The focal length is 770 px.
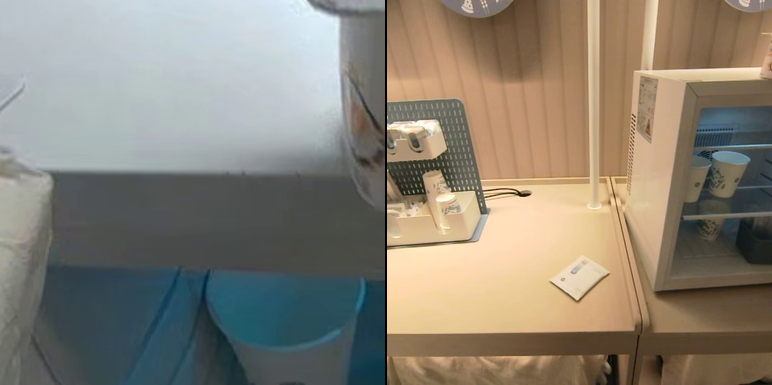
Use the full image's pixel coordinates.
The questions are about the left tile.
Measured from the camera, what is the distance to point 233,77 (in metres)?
0.209

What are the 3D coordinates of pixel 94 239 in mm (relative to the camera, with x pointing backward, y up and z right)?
(-209, -13, -26)

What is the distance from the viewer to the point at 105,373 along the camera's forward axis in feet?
0.985

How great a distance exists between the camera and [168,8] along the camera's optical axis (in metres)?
0.240

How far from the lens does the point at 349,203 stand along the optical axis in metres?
0.180

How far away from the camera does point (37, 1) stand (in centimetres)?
25.6

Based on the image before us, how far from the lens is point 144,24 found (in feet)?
0.773

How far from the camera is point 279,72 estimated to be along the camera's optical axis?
0.207 metres

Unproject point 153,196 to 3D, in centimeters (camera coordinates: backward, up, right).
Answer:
(-19.3, -0.1, -1.0)

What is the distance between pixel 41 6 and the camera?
25.5 centimetres

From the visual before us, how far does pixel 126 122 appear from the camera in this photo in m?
0.203
